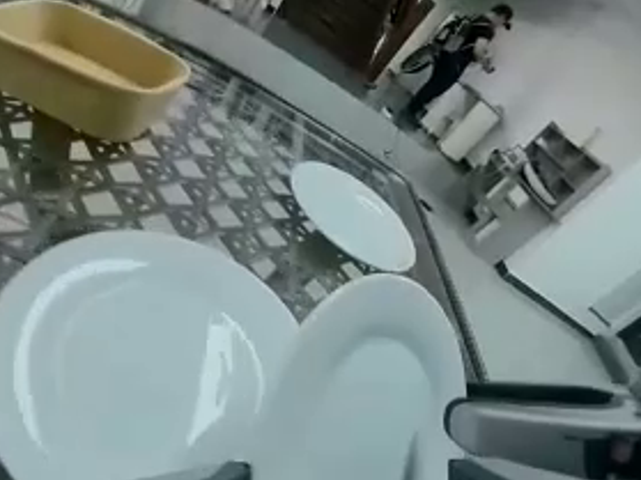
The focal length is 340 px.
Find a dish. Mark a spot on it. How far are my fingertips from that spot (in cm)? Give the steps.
Where the fingertips would meet: pixel (376, 451), depth ≈ 11.0 cm
Dish: pixel (357, 219), depth ≈ 37.7 cm
Forward = object depth - fingertip depth = 37.7 - 11.0 = 26.7 cm
Right of the fingertips ≈ -0.3 cm
Down from the fingertips ≈ -13.5 cm
Distance = sqrt(forward^2 + right^2 + down^2) = sqrt(26.7^2 + (-0.3)^2 + (-13.5)^2) = 29.9 cm
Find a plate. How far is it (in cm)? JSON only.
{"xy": [132, 354], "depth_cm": 14.7}
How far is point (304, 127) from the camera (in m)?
0.47
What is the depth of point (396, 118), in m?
3.17
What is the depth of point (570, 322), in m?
3.74
